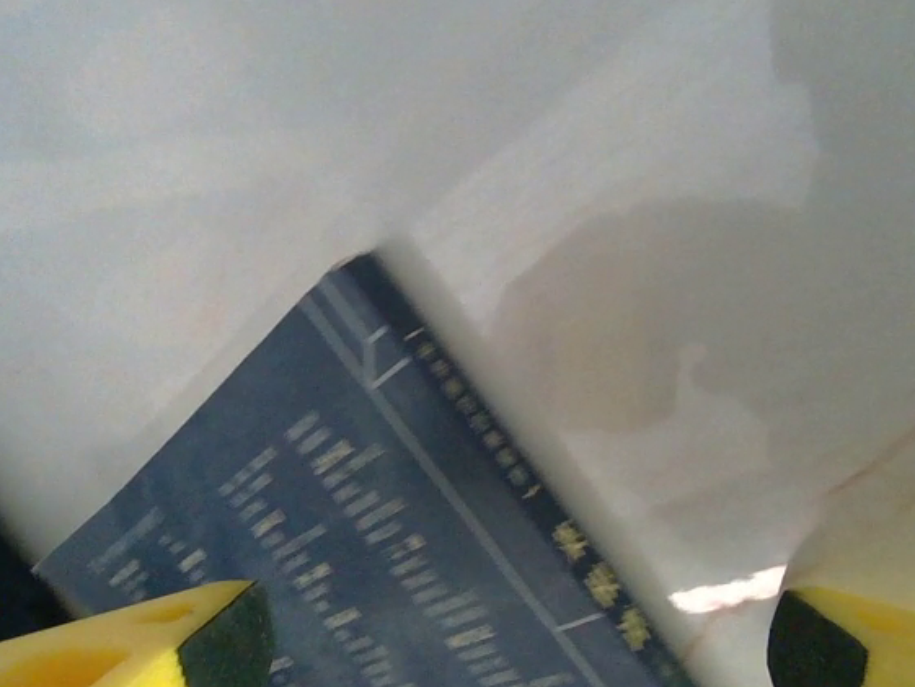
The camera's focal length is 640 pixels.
How far must I translate sideways so my jaws align with the book at pixel (459, 633)? Measure in cm.
left by 1
As viewed from the wrist camera, by how much is the book at pixel (459, 633) above or below the gripper's line? Measure in cm.
down by 2
